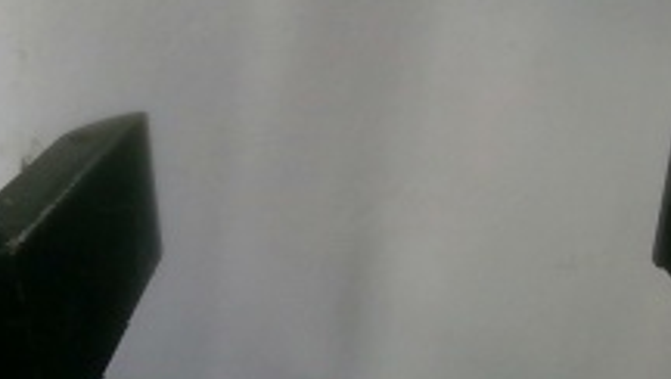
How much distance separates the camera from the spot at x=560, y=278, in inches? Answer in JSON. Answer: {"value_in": 9.8}
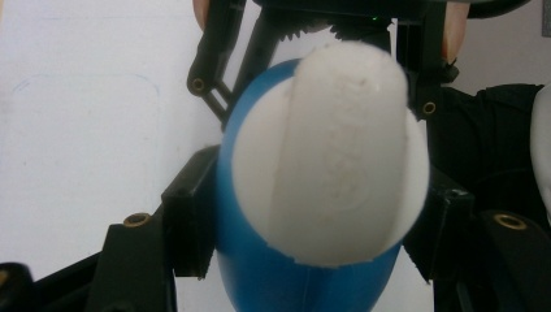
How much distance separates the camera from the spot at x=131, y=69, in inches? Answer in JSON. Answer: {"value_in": 12.9}
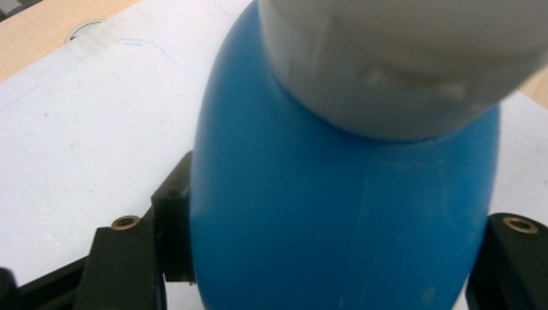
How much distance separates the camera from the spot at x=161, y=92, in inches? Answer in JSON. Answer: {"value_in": 9.5}
